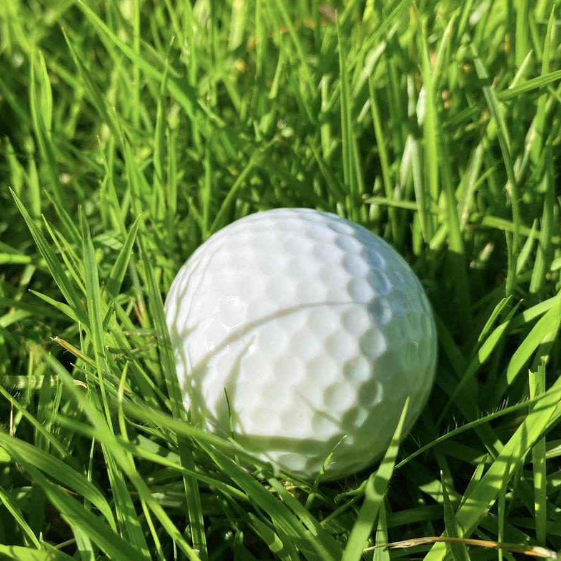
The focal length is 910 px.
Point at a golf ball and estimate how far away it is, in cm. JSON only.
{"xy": [302, 338], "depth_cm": 14.3}
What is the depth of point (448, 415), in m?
0.163
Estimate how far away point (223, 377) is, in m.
0.144
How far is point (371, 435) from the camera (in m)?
0.144
